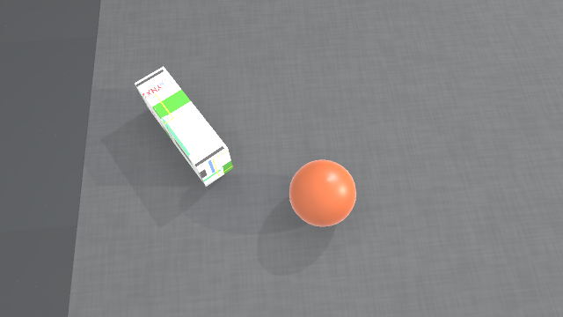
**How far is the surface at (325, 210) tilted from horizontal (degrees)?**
approx. 50°

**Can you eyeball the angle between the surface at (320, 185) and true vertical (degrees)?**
approx. 79°

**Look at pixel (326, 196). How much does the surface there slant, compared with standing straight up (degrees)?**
approx. 65°

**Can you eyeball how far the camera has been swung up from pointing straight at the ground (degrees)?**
approx. 24°

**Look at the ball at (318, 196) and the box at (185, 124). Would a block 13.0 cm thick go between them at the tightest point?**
no

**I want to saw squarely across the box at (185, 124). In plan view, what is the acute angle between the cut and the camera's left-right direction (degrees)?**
approx. 39°

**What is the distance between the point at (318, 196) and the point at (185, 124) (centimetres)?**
approx. 15.4 cm

